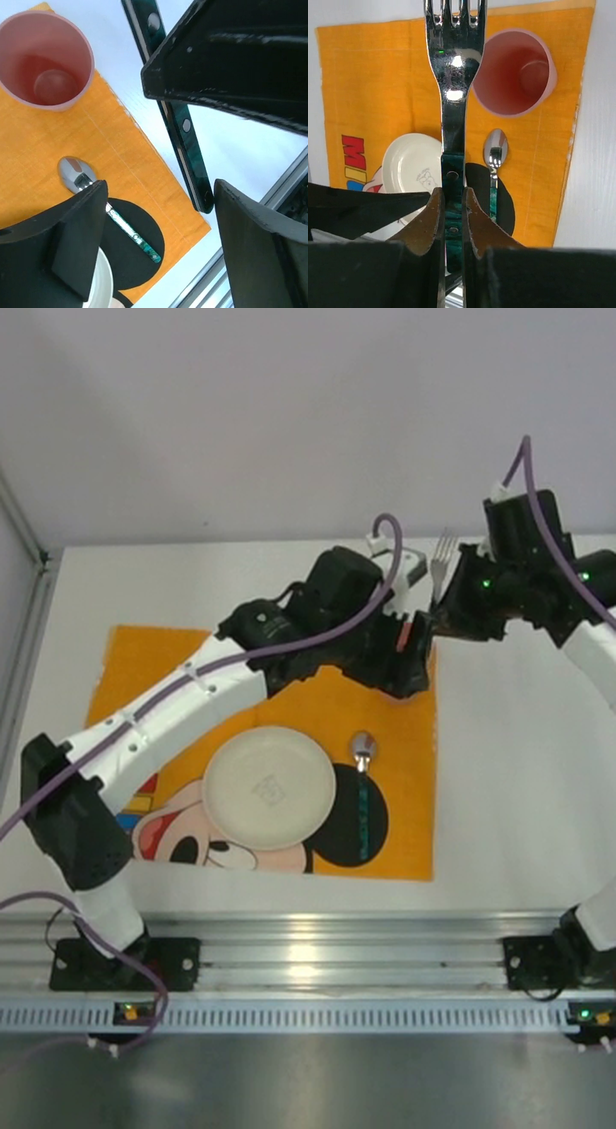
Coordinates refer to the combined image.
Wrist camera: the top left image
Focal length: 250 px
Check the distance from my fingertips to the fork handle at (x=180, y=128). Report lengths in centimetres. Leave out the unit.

4.5

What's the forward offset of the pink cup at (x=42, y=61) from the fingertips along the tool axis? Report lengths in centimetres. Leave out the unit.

20.6

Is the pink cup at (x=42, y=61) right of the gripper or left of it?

left

